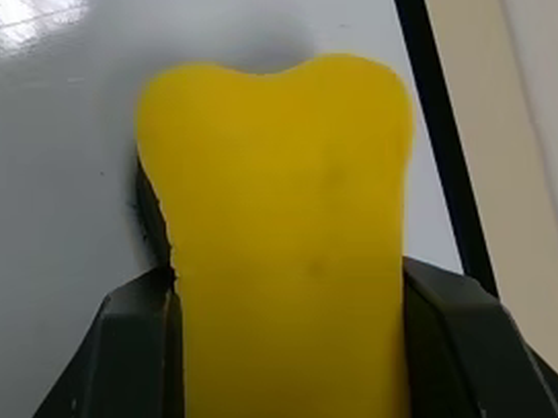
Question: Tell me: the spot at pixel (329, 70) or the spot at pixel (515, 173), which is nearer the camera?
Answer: spot at pixel (329, 70)

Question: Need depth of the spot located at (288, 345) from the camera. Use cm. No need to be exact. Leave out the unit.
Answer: 8

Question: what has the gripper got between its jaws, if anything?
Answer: a yellow object with a wavy top edge

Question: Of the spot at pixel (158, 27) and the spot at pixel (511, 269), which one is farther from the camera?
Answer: spot at pixel (511, 269)

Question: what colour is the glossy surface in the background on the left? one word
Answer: grey

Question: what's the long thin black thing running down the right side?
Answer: a black strip or edge

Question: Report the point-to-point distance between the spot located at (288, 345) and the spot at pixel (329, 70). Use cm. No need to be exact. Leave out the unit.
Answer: 3

